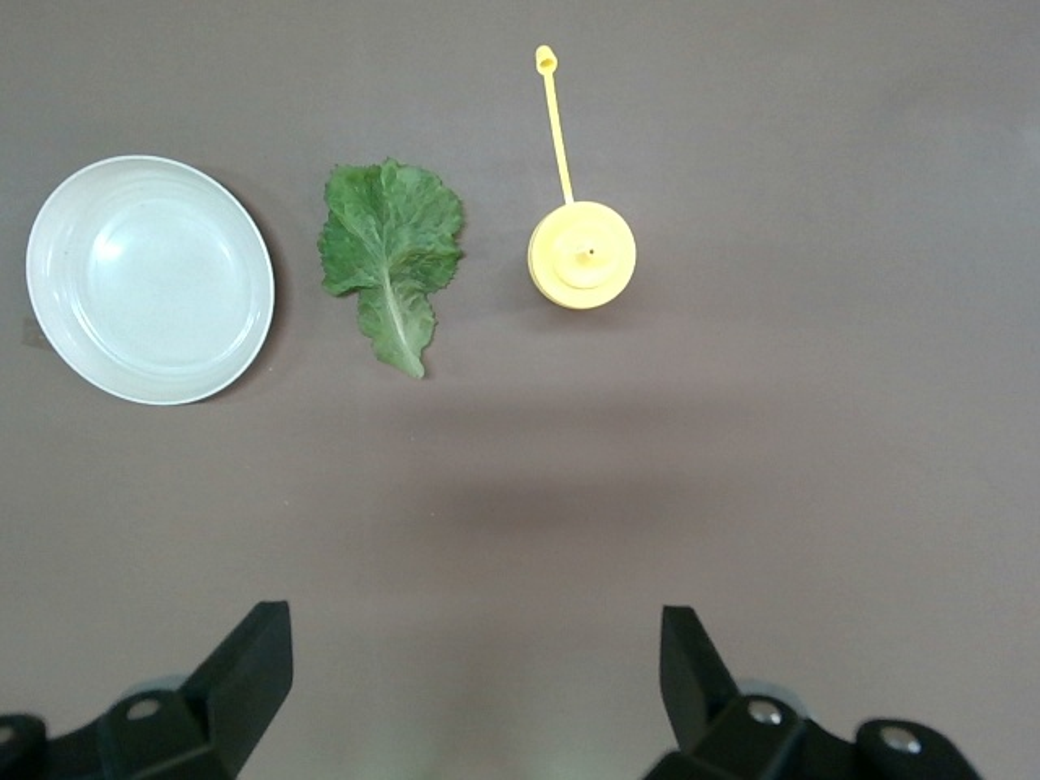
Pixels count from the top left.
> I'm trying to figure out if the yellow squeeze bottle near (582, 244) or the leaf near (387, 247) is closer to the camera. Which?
That would be the yellow squeeze bottle.
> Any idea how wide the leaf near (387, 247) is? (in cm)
About 11.3 centimetres.
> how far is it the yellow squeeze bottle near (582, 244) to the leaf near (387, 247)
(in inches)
That's roughly 8.3 inches.
